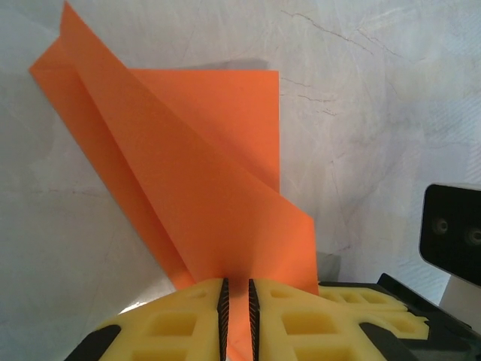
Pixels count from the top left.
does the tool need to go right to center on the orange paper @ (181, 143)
nope

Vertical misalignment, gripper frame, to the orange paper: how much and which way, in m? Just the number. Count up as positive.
+0.047

